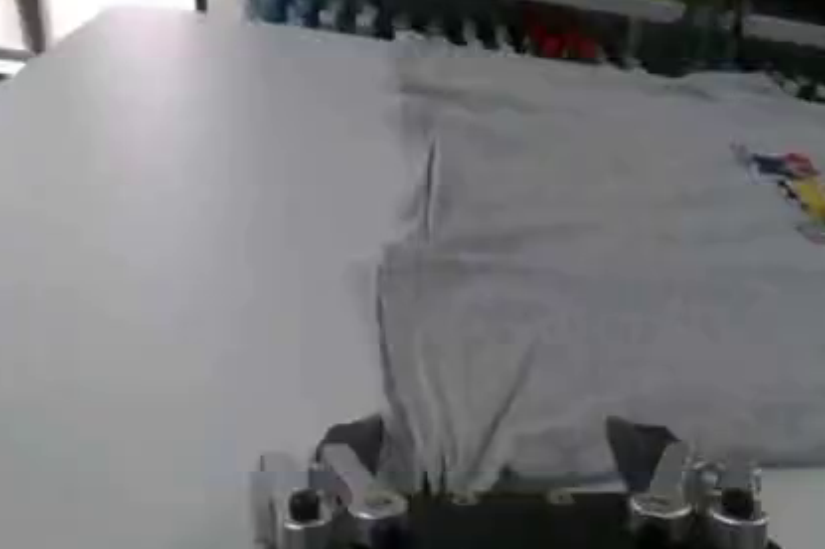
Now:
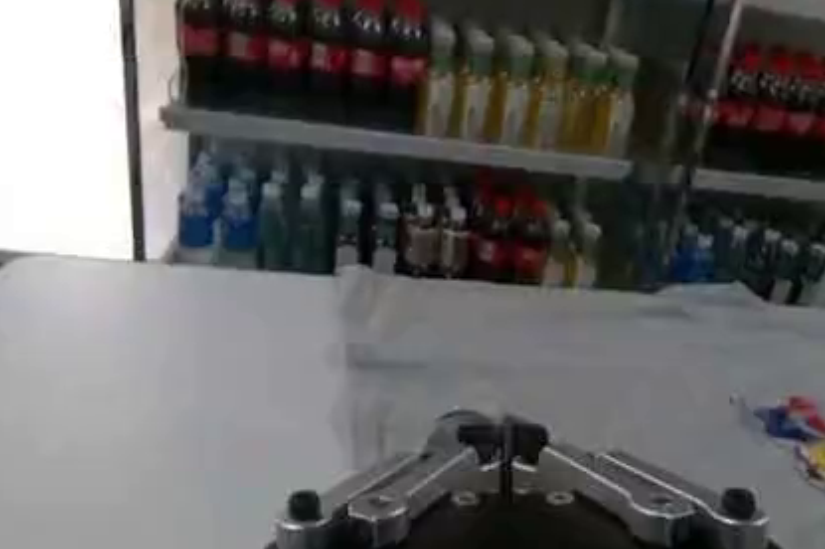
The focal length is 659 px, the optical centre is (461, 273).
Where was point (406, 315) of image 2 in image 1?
[450, 66]
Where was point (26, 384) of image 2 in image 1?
[139, 74]
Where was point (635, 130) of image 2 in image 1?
out of view
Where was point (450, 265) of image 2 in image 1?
hidden
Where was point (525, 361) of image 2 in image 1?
[553, 104]
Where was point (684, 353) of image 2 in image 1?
[699, 116]
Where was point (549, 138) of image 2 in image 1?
out of view
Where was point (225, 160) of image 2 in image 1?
out of view
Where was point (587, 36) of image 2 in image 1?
out of view
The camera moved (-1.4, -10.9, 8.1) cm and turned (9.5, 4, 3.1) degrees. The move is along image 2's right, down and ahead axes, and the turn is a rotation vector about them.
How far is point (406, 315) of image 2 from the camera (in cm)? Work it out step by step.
In image 1: (450, 66)
Lens distortion: small
Without the rotation = (450, 66) rotated by (-9.5, -4, -3.1) degrees = (397, 183)
Parallax in y = 183 - 315 = -132 px
Pixels from centre = 183 - 273 = -90 px
Depth = (focal length × move down - pixels from centre × move ahead) / parallax = (659 × (-10.9) - (-90) × 8.1) / (-132) = (-7183.1 - (-729)) / (-132) = -6454.1 / (-132) = 48.9 cm
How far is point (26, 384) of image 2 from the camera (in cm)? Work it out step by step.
In image 1: (139, 74)
Lens distortion: small
Without the rotation = (139, 74) rotated by (-9.5, -4, -3.1) degrees = (84, 202)
Parallax in y = 202 - 384 = -182 px
Pixels from centre = 202 - 273 = -71 px
Depth = (focal length × move down - pixels from centre × move ahead) / parallax = (659 × (-10.9) - (-71) × 8.1) / (-182) = (-7183.1 - (-575.1)) / (-182) = -6608 / (-182) = 36.3 cm
